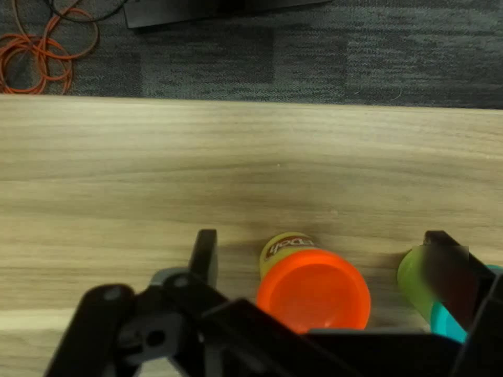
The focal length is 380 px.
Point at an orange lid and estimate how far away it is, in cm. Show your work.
Pixel: (313, 291)
Edges: (258, 294), (367, 286)
Apparent span = √((367 − 258)² + (294 − 286)²) = 109 px
Physical span ≈ 4.9 cm
Distance from the camera = focal length × physical span ÷ apparent span = 380 × 4.9 ÷ 109 = 17.1 cm
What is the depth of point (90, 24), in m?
1.191
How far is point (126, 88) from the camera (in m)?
1.247
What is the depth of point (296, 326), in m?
0.170
